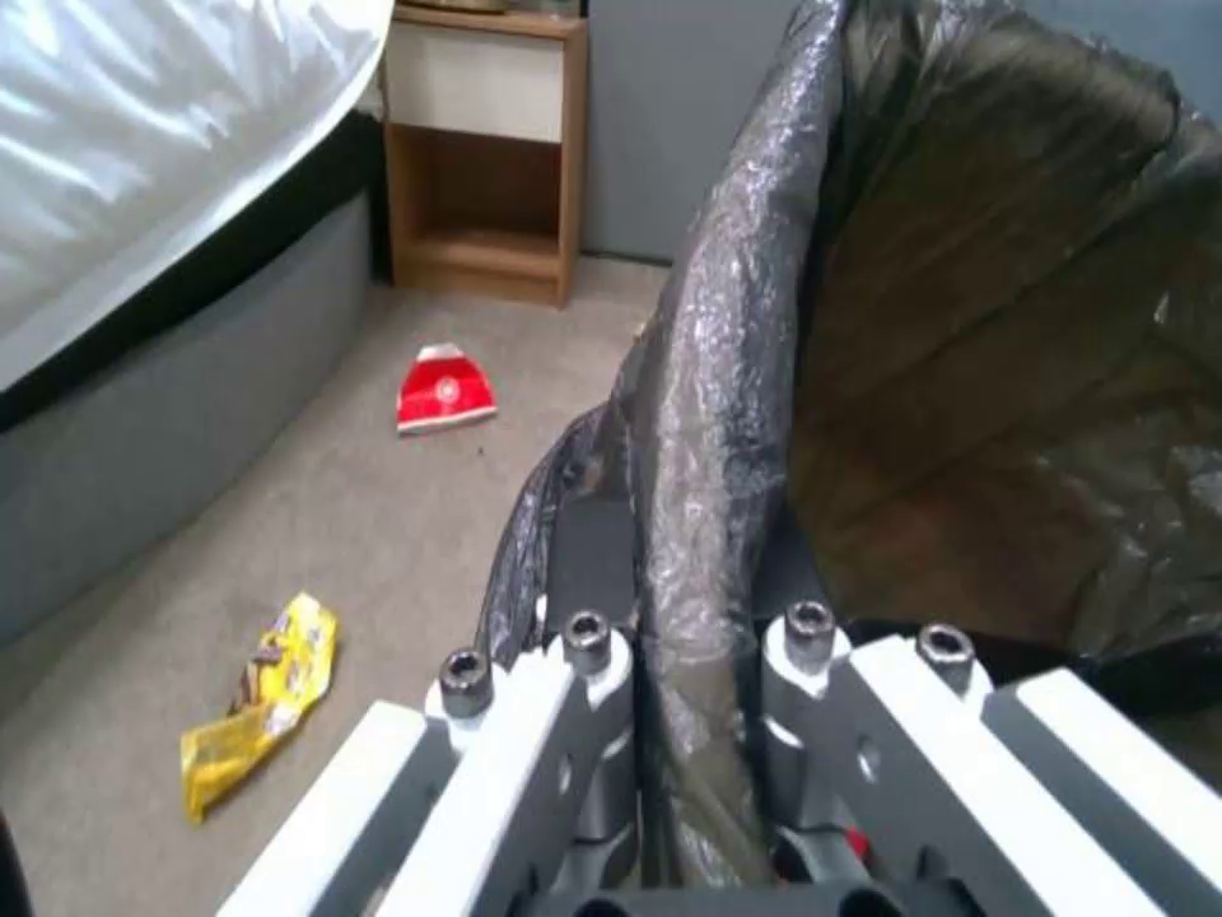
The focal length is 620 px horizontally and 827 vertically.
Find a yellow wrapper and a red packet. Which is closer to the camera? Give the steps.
Yellow wrapper: pixel (261, 721), depth ≈ 57.9 cm
Red packet: pixel (444, 390), depth ≈ 103.4 cm
Depths: 57.9 < 103.4
Closer: yellow wrapper
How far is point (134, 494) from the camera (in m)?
0.667
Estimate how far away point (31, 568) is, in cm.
57.7
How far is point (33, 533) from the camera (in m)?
0.570
